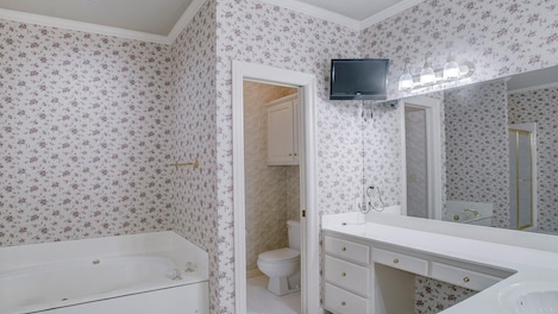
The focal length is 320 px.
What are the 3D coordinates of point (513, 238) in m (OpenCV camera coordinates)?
(1.45, 0.51, 2.07)

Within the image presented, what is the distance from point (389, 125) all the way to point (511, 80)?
3.04 feet

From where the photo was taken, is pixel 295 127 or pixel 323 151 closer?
pixel 323 151

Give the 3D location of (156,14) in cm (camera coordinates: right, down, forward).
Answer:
(-107, -123, 278)

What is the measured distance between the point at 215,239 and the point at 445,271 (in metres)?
1.48

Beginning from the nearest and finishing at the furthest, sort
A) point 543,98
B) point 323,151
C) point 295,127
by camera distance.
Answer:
point 543,98 < point 323,151 < point 295,127

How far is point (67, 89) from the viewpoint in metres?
2.82

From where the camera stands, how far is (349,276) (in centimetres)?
246

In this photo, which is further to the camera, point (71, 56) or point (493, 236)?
point (71, 56)

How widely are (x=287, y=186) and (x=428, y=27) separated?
7.54 ft

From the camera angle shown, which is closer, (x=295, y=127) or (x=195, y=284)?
(x=195, y=284)

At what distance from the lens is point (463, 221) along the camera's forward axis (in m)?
2.36

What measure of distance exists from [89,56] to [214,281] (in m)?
2.33

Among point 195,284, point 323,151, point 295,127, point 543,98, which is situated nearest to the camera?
point 543,98

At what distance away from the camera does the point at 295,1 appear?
2.65m

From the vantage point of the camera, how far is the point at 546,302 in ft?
4.34

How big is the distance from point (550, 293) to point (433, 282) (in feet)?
3.94

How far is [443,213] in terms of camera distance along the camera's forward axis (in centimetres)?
248

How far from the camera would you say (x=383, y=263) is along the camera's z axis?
223cm

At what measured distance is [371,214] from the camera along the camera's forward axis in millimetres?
2946

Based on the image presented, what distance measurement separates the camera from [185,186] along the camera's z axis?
2.91 meters

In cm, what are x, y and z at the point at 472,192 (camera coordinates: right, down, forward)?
(135, 25, 233)

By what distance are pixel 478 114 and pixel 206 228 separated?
2.13 metres
